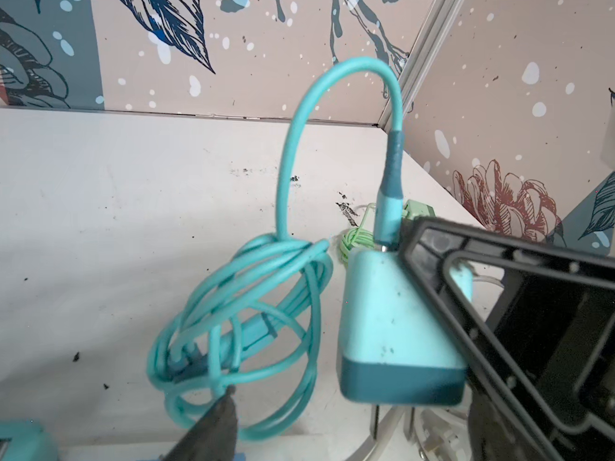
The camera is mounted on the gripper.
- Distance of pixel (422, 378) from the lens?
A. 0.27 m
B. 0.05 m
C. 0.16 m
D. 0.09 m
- D
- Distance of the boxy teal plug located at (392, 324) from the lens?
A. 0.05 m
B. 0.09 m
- B
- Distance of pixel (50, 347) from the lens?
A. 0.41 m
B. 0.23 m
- B
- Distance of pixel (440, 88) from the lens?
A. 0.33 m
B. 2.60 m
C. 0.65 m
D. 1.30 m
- C
